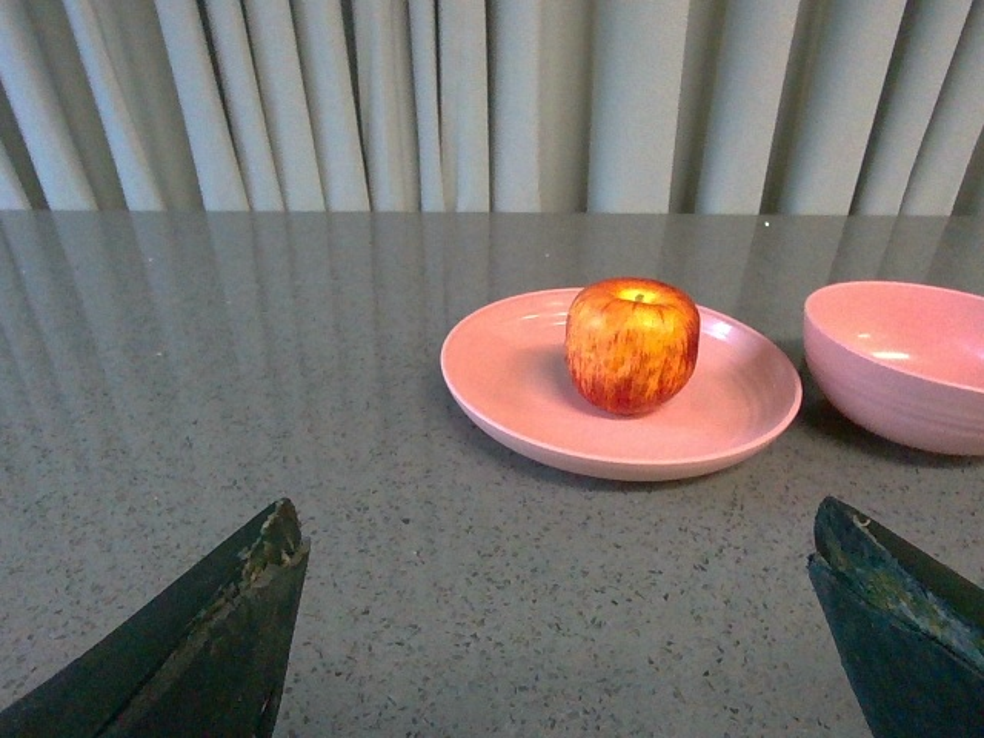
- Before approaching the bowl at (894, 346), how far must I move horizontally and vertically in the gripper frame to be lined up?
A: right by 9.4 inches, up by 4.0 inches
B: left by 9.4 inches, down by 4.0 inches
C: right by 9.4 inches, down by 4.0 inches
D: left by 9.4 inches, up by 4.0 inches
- C: right by 9.4 inches, down by 4.0 inches
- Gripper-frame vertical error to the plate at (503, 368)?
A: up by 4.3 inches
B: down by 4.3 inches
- B: down by 4.3 inches
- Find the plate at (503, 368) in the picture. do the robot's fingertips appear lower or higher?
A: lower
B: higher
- A: lower
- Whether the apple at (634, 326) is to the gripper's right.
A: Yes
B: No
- A: Yes
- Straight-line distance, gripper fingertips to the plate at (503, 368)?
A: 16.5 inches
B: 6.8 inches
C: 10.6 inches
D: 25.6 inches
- C: 10.6 inches
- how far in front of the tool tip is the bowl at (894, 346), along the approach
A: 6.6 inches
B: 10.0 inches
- B: 10.0 inches
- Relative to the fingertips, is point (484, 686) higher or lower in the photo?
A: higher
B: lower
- B: lower
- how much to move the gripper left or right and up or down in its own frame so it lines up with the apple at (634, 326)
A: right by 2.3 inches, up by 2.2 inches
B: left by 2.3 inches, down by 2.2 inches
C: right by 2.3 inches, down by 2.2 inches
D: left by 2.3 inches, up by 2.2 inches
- C: right by 2.3 inches, down by 2.2 inches
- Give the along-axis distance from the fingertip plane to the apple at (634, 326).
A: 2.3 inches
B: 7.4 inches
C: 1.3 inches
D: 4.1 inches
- B: 7.4 inches
